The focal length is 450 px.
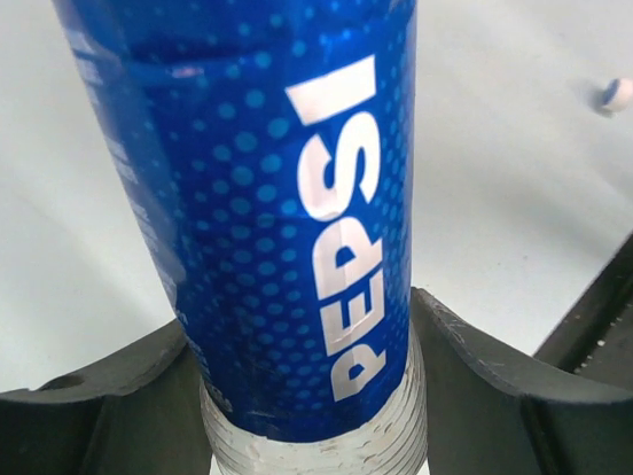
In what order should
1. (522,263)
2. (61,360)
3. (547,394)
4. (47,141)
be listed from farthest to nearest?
(47,141), (522,263), (61,360), (547,394)

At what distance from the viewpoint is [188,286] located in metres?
0.070

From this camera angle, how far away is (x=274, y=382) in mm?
79

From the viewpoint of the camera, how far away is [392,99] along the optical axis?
61 millimetres

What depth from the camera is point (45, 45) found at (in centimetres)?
44.3

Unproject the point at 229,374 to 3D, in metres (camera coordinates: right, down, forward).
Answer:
(-0.016, 0.025, 0.082)

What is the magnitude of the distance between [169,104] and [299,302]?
33 mm

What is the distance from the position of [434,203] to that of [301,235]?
354 mm

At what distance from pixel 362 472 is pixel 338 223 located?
0.067 m

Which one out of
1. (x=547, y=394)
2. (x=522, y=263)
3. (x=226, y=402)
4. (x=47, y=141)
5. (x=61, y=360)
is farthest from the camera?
(x=47, y=141)

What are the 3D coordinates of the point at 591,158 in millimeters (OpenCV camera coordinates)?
(260, -74, 416)

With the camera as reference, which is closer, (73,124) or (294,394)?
(294,394)

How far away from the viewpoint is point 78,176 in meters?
0.401

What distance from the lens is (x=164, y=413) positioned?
0.305 feet

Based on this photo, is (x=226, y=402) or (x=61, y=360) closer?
(x=226, y=402)

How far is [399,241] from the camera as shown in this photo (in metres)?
0.078

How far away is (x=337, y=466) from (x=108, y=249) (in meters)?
0.338

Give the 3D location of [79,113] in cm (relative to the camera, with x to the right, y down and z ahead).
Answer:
(-22.0, -11.5, 42.0)

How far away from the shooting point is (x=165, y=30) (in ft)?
0.158

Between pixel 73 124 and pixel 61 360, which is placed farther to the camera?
pixel 73 124

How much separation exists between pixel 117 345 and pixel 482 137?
0.369 meters

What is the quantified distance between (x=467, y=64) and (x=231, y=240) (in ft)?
1.479

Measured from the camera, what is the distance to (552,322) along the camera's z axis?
0.368 meters
